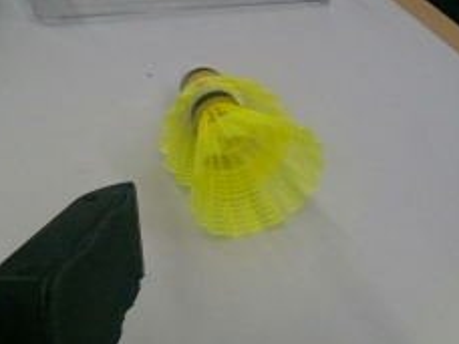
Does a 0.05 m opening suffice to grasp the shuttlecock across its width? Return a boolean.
false
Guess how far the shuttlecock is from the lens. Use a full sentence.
The camera depth at the shuttlecock is 0.228 m.
